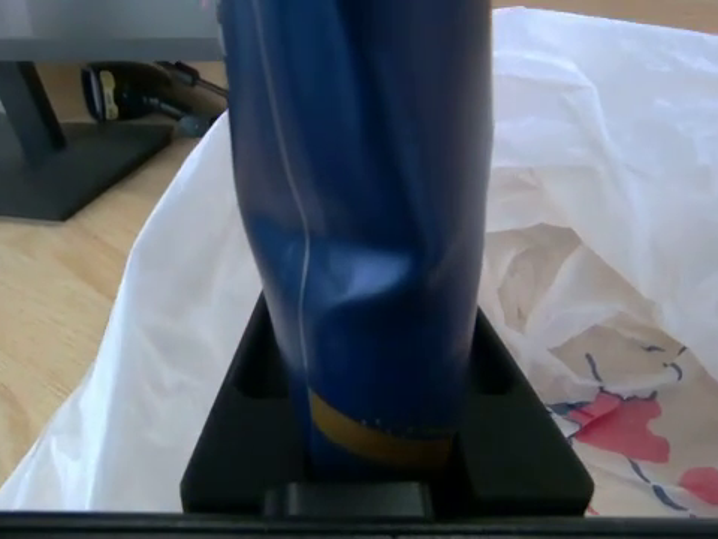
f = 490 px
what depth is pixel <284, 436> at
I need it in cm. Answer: 7.2 cm
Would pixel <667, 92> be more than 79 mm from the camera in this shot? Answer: yes
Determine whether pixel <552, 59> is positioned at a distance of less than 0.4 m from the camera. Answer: yes
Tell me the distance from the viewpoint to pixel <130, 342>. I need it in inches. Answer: 4.8 in
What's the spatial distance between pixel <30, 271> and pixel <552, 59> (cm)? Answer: 32.7 cm
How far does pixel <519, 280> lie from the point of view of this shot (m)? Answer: 0.254 m
